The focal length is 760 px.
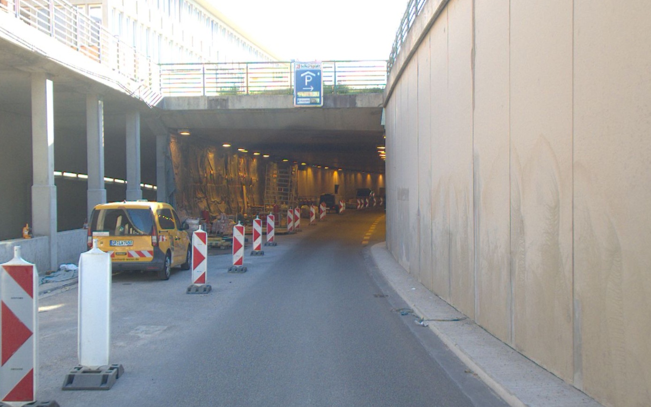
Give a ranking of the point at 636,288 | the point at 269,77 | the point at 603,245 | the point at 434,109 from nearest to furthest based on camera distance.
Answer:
the point at 636,288, the point at 603,245, the point at 434,109, the point at 269,77

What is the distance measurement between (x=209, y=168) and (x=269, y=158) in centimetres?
1802

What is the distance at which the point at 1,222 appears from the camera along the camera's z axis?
26.3m

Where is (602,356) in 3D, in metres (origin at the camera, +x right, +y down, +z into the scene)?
(2.24, 1.18, 6.12)

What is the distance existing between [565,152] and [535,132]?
0.91m

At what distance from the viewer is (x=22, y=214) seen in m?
28.0

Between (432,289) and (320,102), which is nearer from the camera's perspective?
(432,289)

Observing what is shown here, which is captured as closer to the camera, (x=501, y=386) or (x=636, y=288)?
(x=636, y=288)

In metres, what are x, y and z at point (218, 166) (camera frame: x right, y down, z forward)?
(-5.85, -1.90, 41.13)

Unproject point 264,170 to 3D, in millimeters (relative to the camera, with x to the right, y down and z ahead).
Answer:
(-4520, -2339, 56133)

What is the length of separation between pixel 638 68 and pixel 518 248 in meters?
3.39

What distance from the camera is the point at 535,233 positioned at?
7852 millimetres

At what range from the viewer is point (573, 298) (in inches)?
268

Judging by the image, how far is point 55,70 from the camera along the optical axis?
60.2 feet

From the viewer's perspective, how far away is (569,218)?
6864mm

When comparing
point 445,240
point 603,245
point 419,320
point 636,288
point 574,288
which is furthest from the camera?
point 445,240

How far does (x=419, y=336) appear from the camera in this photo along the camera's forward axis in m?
10.1

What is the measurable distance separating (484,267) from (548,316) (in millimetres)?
2742

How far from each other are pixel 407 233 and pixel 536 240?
12.0 m

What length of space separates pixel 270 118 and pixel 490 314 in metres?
20.7

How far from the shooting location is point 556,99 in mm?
7170

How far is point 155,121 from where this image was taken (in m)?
29.4

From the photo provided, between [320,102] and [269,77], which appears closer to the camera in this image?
[320,102]
